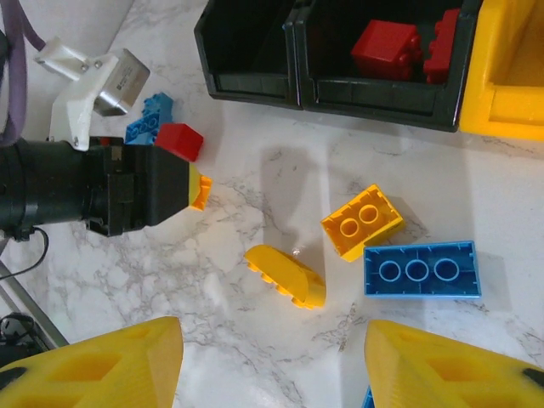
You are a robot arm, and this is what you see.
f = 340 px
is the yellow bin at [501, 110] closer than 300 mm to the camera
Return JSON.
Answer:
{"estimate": true}
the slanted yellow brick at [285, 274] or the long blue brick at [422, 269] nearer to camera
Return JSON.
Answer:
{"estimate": "long blue brick"}
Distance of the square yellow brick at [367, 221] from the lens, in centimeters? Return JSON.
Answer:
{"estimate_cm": 22.8}
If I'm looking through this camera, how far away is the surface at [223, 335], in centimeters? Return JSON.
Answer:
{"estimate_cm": 28.2}
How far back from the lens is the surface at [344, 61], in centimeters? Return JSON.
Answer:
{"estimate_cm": 28.1}
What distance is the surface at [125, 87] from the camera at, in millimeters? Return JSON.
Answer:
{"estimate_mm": 235}
